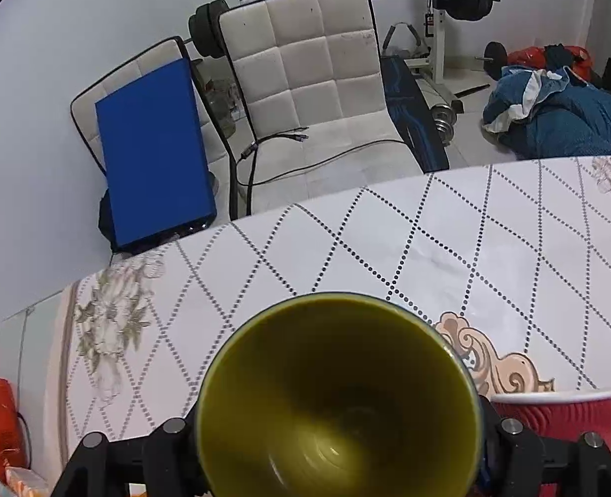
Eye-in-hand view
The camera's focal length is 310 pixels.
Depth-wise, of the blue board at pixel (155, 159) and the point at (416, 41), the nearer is the blue board at pixel (155, 159).
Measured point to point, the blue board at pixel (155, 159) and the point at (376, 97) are 61.3 cm apart.
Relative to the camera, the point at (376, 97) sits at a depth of 79.2 cm.
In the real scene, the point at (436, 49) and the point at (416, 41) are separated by 17.5 cm, point to point.
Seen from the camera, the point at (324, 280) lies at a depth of 23.7 cm.
